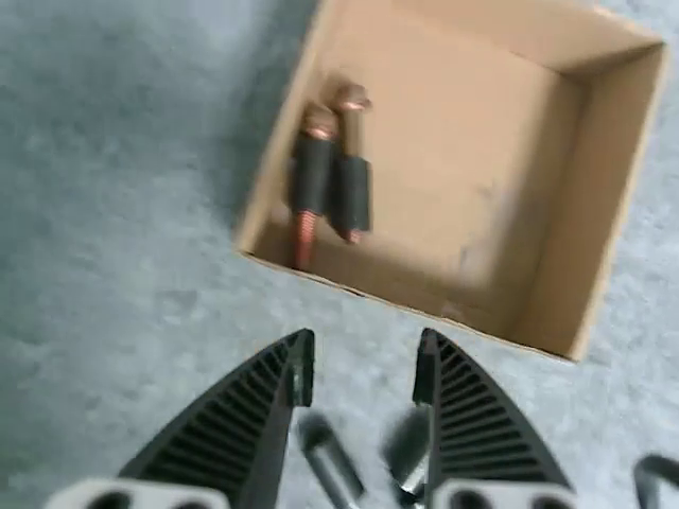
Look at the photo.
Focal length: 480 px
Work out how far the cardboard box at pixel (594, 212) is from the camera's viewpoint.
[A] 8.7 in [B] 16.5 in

A

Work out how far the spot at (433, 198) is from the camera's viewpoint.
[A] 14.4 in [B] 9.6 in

B

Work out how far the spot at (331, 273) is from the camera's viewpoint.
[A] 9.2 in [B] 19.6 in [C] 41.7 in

A

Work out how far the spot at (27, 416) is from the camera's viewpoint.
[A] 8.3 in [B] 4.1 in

A

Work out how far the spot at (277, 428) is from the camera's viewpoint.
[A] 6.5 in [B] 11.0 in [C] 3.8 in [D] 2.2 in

C

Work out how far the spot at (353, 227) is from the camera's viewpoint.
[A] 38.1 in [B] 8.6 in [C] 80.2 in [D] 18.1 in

B

